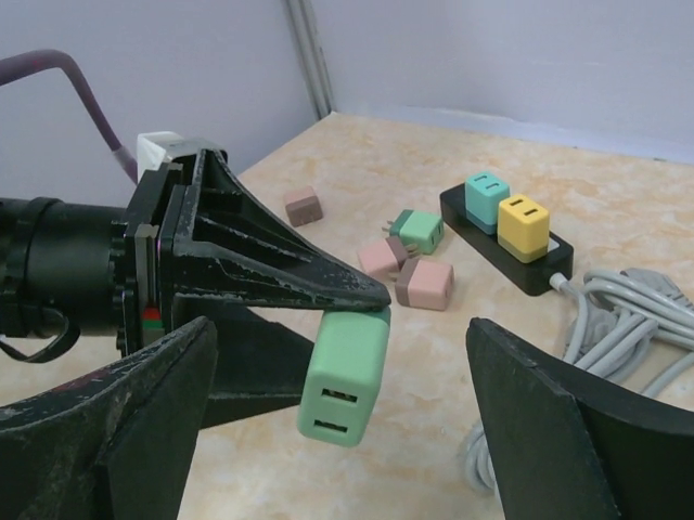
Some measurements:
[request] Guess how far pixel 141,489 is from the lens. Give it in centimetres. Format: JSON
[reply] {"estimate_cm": 9.4}
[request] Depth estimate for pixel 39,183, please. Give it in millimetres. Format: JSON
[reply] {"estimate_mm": 569}
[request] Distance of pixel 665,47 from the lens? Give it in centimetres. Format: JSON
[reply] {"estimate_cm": 47.7}
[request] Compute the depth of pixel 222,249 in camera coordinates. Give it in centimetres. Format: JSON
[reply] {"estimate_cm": 16.3}
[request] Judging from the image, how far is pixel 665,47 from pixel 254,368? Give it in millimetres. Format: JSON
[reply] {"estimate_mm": 534}
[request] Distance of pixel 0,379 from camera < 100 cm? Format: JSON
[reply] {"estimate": true}
